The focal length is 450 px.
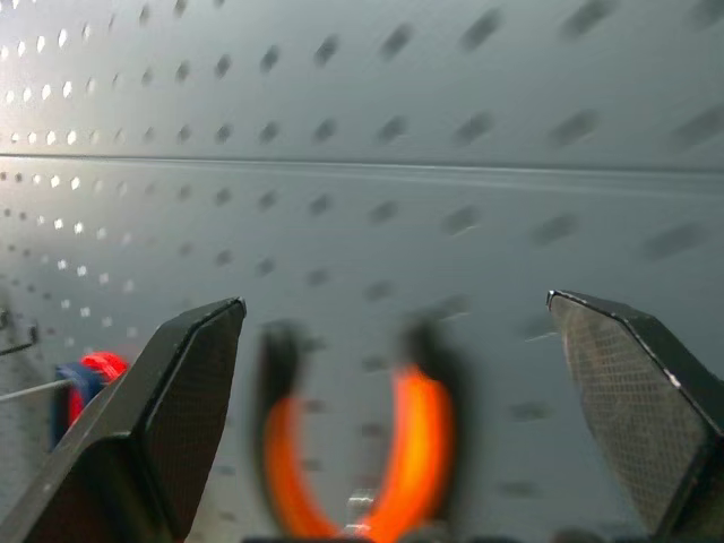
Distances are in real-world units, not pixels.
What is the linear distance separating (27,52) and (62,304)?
0.142m

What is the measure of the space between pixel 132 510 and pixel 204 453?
1.5 centimetres

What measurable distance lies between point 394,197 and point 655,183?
6.8 centimetres

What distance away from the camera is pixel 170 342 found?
0.074 m

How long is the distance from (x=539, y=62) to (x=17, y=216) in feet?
1.016

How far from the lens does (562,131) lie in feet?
0.368

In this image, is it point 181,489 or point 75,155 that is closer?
point 181,489

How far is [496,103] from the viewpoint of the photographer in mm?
120

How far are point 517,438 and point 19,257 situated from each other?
0.312 metres

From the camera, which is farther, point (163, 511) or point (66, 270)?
point (66, 270)

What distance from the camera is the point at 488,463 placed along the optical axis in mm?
128

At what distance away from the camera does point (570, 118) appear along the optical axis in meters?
0.111

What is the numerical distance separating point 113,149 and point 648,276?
0.733 ft

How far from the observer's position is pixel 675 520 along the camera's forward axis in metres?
0.064

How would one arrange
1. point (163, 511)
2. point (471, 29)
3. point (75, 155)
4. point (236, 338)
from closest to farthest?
point (163, 511) → point (236, 338) → point (471, 29) → point (75, 155)

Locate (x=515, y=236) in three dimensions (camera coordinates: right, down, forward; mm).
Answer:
(43, -9, 121)

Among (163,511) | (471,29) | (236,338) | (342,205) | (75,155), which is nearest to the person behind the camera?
(163,511)

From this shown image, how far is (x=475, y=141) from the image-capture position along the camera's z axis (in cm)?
12.3

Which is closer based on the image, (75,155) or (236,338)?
(236,338)

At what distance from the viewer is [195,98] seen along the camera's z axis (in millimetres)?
179

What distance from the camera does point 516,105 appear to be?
117mm

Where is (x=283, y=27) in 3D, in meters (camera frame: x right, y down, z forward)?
(-0.025, -0.084, 0.154)

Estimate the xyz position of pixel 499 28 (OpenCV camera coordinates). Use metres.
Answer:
(0.038, -0.064, 0.117)
